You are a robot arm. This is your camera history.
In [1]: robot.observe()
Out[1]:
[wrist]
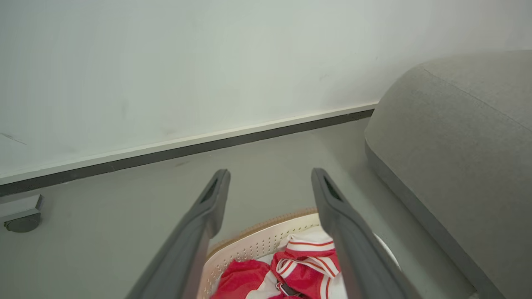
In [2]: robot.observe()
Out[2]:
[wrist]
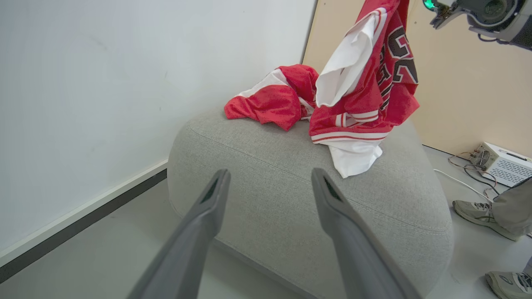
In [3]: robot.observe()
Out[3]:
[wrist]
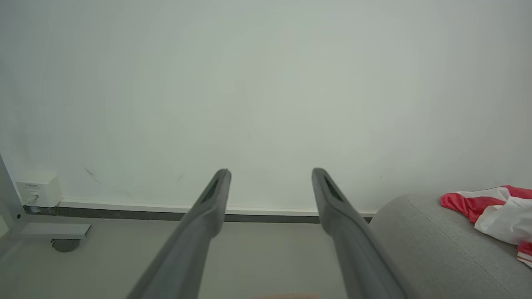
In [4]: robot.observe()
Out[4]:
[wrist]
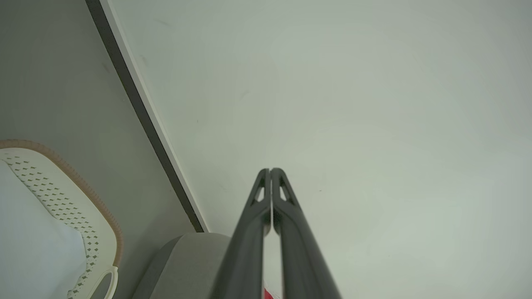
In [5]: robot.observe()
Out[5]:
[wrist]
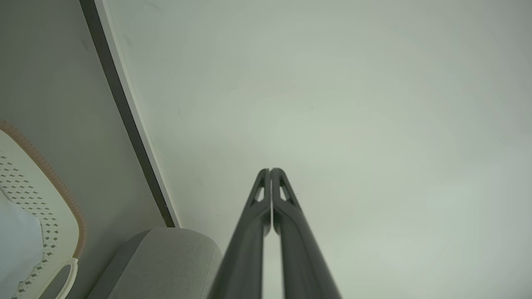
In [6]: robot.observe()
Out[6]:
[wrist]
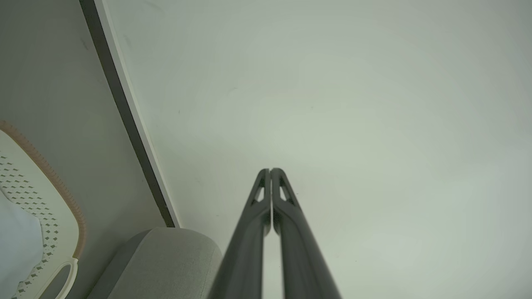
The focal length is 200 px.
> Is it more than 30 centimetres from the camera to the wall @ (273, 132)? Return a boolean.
True
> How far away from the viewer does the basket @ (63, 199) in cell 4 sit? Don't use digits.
Thirty-five centimetres
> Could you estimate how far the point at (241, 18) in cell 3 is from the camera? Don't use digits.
Fifty centimetres
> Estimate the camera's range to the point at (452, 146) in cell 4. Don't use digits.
Sixty-four centimetres
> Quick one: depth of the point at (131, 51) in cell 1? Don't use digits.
Forty-two centimetres
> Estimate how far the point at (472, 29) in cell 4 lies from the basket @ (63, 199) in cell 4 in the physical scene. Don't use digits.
Ninety-seven centimetres
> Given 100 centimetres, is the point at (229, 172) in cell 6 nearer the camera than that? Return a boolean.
True
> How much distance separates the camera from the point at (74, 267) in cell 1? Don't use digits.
Forty-two centimetres
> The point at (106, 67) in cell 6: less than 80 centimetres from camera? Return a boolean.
True
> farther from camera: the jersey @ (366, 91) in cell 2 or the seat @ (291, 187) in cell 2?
The seat
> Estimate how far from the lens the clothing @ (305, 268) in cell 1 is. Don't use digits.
Thirty-three centimetres
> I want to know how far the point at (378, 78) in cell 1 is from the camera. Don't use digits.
Seventy-one centimetres
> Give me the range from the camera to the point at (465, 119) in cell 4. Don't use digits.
Fifty-nine centimetres
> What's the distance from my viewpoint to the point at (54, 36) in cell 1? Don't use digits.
Thirty-six centimetres
